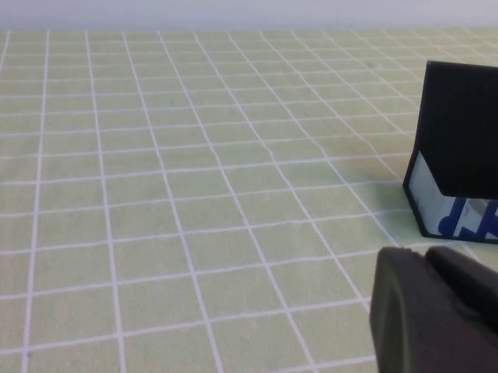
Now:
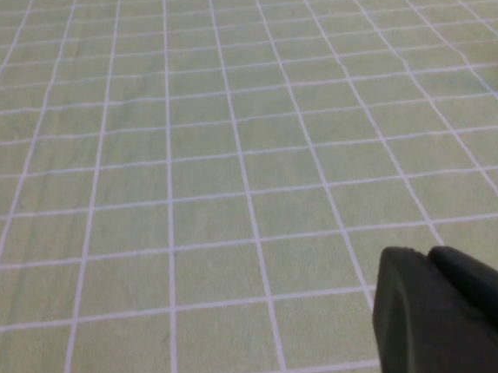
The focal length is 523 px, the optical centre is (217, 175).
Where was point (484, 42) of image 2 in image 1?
[340, 137]
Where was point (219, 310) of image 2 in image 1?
out of view
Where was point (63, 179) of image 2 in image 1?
out of view
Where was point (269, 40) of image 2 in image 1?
[148, 126]
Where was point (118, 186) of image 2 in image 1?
out of view
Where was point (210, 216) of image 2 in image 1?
[72, 310]
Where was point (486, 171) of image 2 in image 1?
[338, 258]
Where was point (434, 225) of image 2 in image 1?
[292, 313]
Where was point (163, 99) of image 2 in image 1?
[34, 183]
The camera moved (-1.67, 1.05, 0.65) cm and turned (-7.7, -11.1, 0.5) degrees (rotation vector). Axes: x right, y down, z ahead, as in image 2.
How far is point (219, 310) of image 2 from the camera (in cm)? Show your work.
In image 1: out of view, so can't triangulate
Estimated depth ~ 24.7 cm
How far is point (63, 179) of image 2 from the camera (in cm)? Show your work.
In image 1: out of view, so can't triangulate
Estimated depth ~ 33.0 cm
